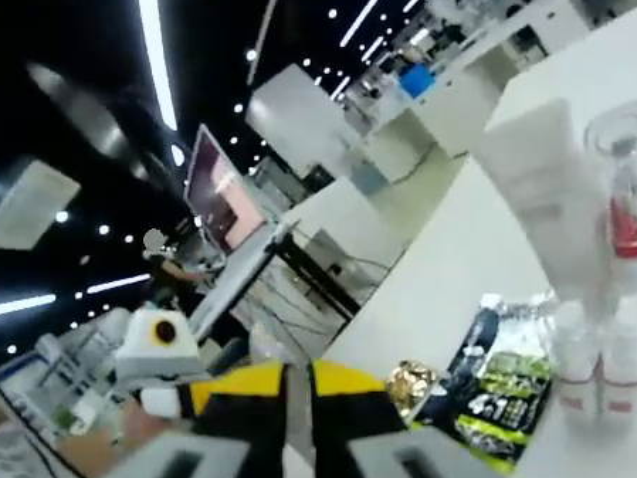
1. How far would I have to move to get from the surface at (363, 247) to the surface at (338, 403) in a straight line (centimetres)?
212.5
2. Tell me how far it is between the surface at (170, 104) and the surface at (356, 12). Report lengths in centimetres.
355.4
3. Say the depth of the surface at (349, 359). Report lengths in centimetres.
40.3
